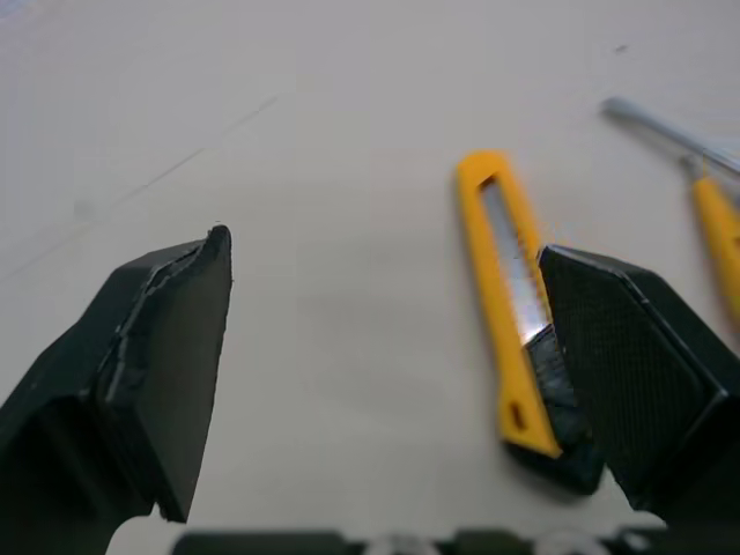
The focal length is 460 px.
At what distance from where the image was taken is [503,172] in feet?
0.722

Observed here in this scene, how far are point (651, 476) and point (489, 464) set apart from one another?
0.320ft

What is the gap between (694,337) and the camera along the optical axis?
0.061 m

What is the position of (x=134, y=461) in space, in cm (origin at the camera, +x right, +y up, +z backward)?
(-3.1, -2.5, -6.0)

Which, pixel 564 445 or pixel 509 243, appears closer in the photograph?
pixel 564 445

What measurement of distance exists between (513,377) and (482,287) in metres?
0.042

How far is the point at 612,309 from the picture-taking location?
0.072 m

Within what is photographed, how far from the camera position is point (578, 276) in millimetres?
83

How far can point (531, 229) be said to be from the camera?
20.0 cm

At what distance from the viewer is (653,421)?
0.064 metres

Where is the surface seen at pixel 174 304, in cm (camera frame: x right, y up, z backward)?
(-2.9, -0.4, -6.6)

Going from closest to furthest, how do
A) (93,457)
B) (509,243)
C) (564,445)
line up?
1. (93,457)
2. (564,445)
3. (509,243)

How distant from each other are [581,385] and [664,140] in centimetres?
18.2

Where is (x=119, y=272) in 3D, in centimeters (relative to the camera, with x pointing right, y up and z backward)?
(-3.9, 0.1, -7.0)

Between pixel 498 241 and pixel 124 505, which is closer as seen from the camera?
pixel 124 505

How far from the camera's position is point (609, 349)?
7.3 cm

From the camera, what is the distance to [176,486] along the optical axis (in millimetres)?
66

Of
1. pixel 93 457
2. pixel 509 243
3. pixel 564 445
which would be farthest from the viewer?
pixel 509 243

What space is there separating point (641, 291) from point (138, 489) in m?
0.079

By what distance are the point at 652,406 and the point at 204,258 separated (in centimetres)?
7.6

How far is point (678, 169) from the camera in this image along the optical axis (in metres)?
0.200

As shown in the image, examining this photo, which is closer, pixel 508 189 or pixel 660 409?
pixel 660 409

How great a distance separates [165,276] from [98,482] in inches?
1.15
